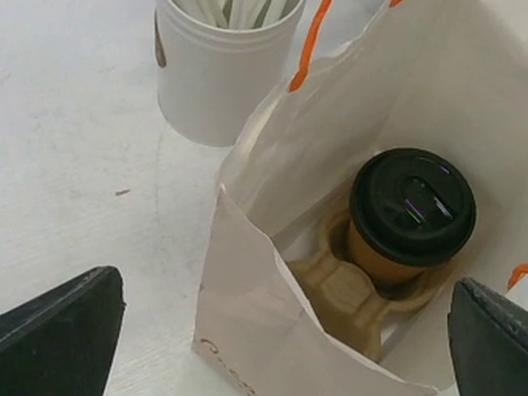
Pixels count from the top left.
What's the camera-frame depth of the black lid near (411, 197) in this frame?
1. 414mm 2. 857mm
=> 1. 414mm
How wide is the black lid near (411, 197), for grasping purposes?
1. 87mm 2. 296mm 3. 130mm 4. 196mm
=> 1. 87mm
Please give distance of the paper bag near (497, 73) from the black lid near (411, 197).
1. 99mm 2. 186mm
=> 1. 99mm
